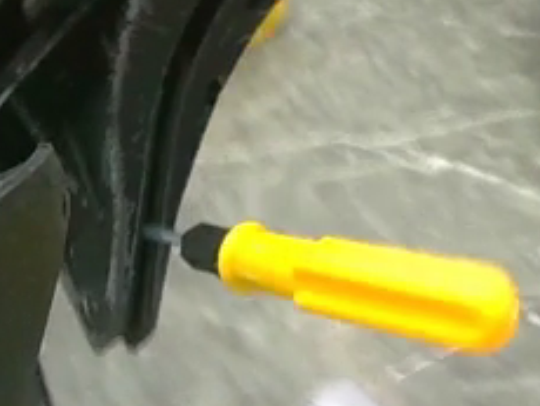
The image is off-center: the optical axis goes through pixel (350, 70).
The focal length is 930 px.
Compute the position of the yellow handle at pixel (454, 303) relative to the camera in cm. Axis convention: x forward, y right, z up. (19.2, 2.2, -4.9)
